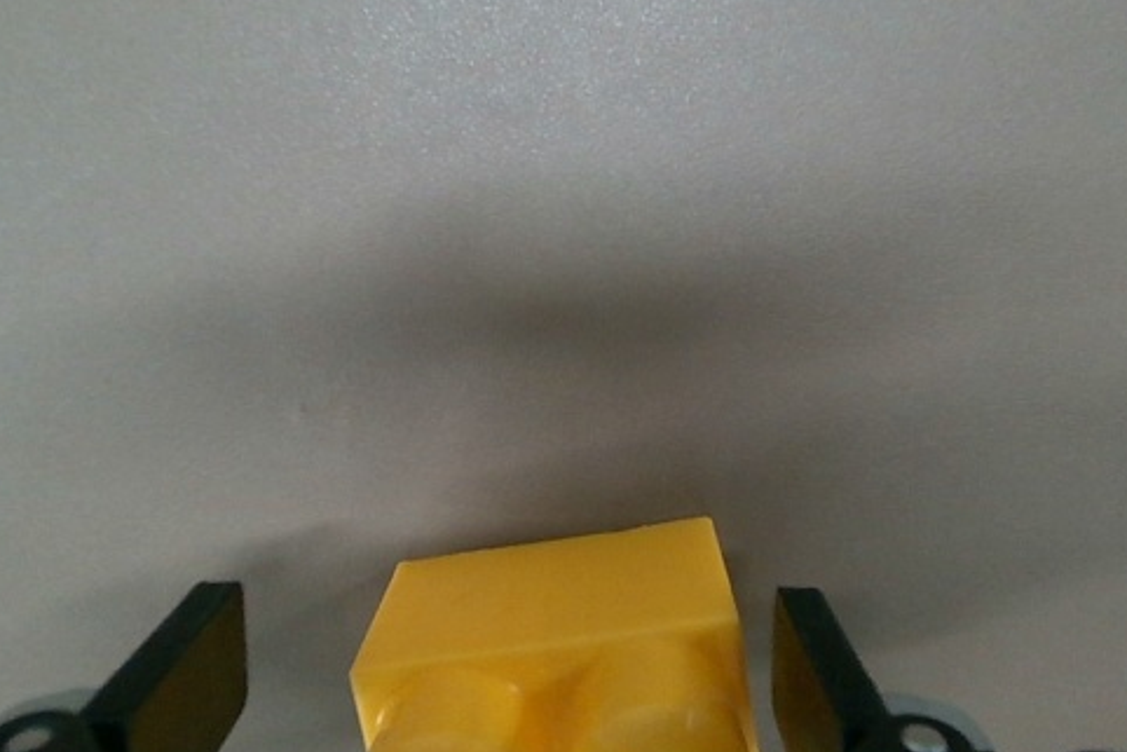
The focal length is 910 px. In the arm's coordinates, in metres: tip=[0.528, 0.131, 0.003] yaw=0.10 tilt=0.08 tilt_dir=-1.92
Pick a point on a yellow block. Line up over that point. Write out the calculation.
Yellow block: at (558, 673)
Spot straight below the gripper: (512, 608)
Offset right in the picture ≈ 0.009 m
Offset up in the picture ≈ 0.001 m
Picture right, in the arm's axes = (cos(yaw), sin(yaw)) = (cos(0.10), sin(0.10)) = (0.995, 0.100)
Picture up, in the arm's axes = (-sin(yaw), cos(yaw)) = (-0.100, 0.995)
Move = offset right * picture right + offset up * picture up = 0.009 * (0.995, 0.100) + 0.001 * (-0.100, 0.995) = (0.009, 0.002) m
Goal = tip + move = (0.528, 0.131) + (0.009, 0.002) = (0.537, 0.133) m
Length of the move = sqrt(0.009^2 + 0.002^2) = 0.009 m
Lined up before moving (within 0.02 m)? 0.009 < 0.02, so yes
